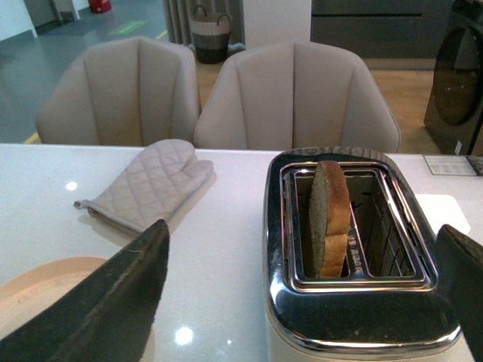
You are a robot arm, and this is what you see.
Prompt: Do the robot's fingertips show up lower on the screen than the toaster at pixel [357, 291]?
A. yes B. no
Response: B

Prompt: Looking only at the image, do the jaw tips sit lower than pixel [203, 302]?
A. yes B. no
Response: B

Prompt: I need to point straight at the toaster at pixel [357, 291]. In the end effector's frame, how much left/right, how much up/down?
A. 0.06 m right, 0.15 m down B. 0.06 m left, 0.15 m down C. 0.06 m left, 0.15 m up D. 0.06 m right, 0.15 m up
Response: A

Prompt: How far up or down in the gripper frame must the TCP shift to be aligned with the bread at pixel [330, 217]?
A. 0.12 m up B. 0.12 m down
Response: B

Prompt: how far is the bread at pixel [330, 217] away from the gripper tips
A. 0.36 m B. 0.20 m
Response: B

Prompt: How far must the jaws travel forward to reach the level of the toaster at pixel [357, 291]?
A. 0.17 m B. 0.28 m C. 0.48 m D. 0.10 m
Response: D

